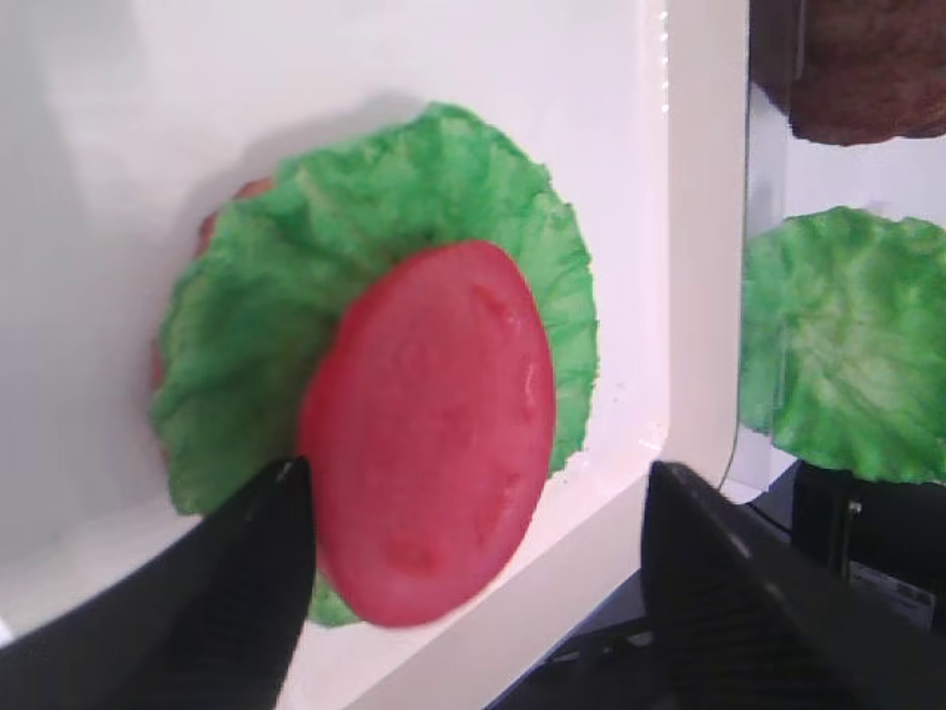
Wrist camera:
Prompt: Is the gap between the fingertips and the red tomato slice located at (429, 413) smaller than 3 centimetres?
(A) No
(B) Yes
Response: B

